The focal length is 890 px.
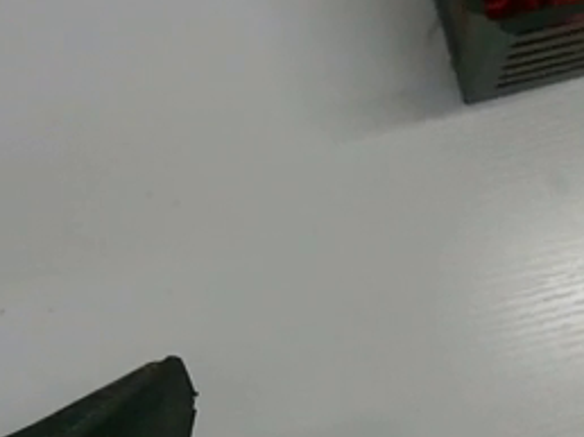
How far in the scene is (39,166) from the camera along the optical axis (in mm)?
411

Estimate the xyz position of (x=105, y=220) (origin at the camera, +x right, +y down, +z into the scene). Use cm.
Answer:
(-7.8, 0.2, 40.3)

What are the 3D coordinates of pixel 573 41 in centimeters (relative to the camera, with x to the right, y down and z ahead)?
(10.7, -6.8, 32.9)

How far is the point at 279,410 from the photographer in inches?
15.01

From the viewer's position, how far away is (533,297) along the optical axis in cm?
37.5

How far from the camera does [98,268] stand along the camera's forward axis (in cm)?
40.0

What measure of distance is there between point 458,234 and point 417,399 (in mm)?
74

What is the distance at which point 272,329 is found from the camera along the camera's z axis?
387mm

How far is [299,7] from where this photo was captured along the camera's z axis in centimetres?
40.8

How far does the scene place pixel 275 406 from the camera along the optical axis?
0.38 meters

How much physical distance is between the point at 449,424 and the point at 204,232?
0.439ft

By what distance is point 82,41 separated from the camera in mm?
417

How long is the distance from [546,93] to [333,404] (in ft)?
0.54

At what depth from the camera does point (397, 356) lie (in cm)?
37.8

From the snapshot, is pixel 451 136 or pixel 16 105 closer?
pixel 451 136

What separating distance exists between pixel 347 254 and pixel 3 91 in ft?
0.54

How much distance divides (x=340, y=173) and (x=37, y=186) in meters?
0.13

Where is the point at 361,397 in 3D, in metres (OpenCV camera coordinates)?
(0.030, 0.076, 0.378)

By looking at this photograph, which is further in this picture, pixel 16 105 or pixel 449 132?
pixel 16 105
